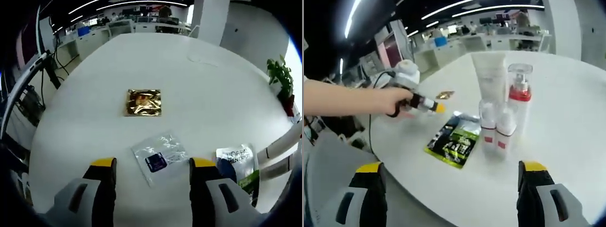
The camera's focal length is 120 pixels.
Operator: camera distance: the tall white tube at pixel (491, 76) less than point (496, 44)? Return JSON.
Robot: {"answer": true}
Operator: Depth of point (436, 63) from the viewer in feet? Roughly is fine. Return JSON.
Robot: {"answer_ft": 11}
Operator: What is the depth separation between point (519, 36) and point (428, 52), the farther of the two in feet? Roughly is fine. Return JSON.
Robot: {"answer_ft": 4}
